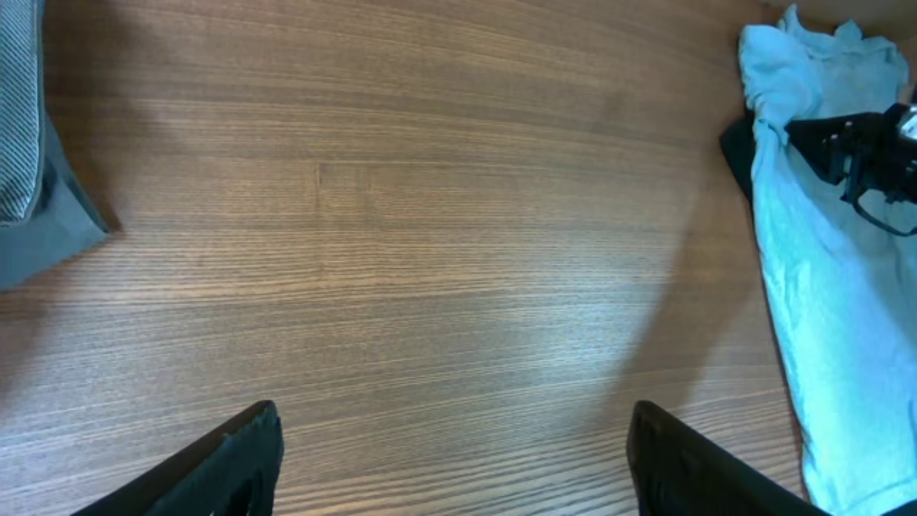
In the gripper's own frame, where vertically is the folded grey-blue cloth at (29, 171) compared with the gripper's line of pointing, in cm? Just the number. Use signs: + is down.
-0.9
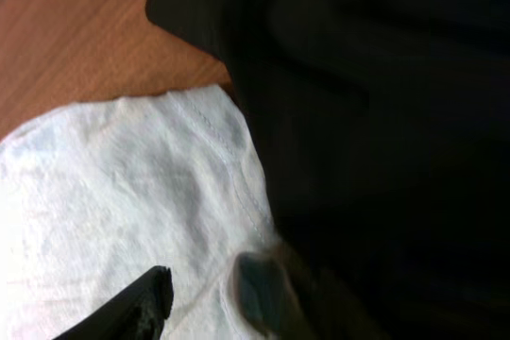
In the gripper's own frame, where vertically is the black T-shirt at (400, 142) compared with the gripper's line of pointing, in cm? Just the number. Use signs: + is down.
-3.7
